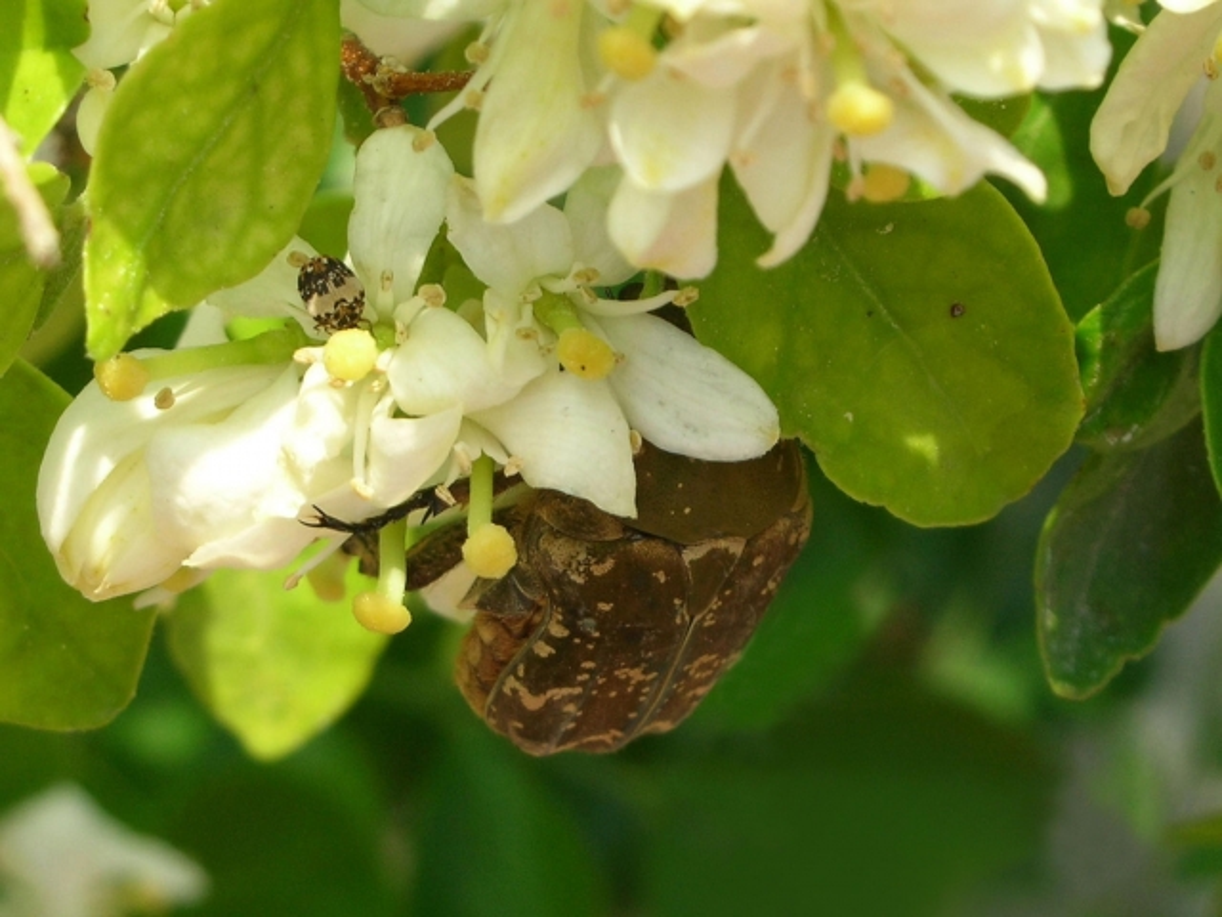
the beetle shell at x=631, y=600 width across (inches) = 0.5
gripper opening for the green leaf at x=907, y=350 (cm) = 1.8
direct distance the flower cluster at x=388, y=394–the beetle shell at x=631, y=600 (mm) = 18
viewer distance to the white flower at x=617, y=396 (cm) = 9.9
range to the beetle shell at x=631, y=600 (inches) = 4.2
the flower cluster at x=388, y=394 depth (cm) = 9.5
